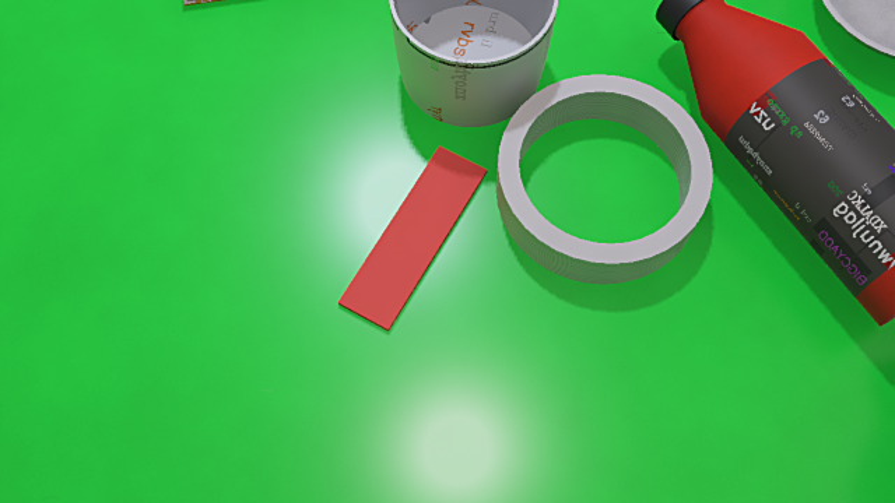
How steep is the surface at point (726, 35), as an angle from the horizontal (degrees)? 33 deg
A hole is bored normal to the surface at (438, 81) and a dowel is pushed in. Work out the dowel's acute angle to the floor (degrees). 2 deg
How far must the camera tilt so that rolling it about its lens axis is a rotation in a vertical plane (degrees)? 67 deg
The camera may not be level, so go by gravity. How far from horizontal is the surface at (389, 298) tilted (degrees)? 0 deg
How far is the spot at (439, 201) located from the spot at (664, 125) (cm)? 10.8 cm
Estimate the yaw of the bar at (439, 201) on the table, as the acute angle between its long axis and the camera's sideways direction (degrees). 61 deg
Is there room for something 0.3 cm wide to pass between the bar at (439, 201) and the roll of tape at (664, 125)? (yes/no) yes
